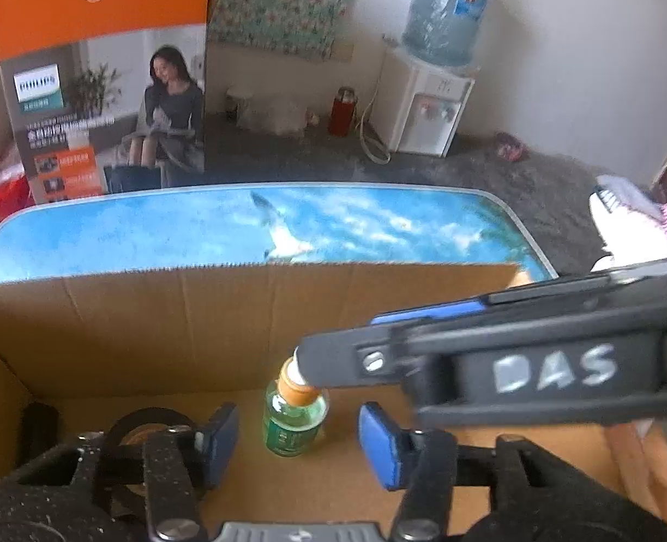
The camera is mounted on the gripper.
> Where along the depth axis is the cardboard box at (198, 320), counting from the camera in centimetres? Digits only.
20.5
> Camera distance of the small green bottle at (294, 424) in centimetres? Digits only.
20.0
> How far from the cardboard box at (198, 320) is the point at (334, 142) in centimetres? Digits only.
137.3
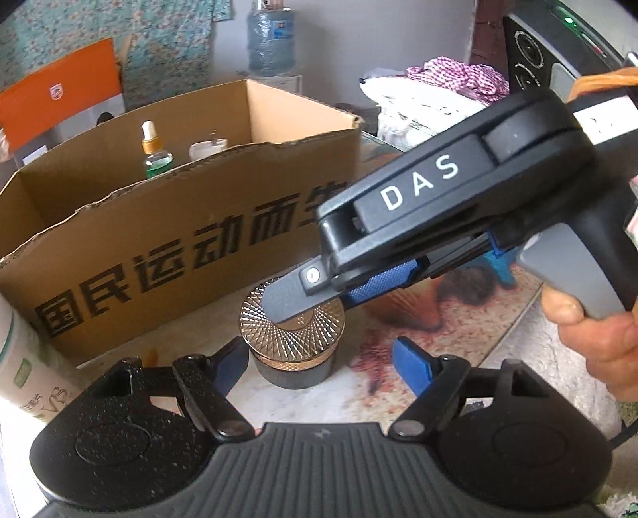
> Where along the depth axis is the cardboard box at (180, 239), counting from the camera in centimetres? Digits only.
16.8
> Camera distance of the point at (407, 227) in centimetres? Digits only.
6.6
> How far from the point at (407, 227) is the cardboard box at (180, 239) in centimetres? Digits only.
14.7
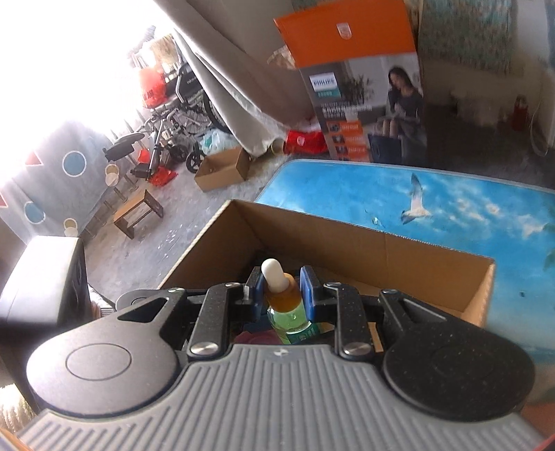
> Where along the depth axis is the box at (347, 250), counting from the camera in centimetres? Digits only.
28.3
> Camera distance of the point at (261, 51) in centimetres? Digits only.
113.6
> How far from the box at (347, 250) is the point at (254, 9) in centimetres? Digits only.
134.5
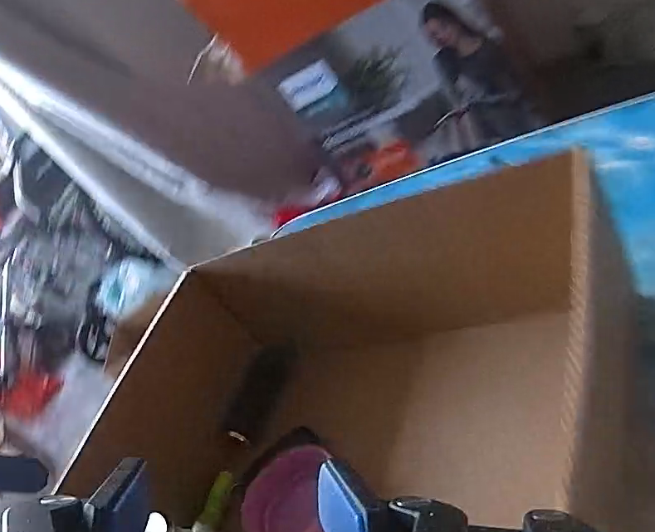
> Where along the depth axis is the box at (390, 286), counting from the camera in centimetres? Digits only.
43.6
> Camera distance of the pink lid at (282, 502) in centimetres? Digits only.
39.4
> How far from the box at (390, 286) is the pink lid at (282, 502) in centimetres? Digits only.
16.6
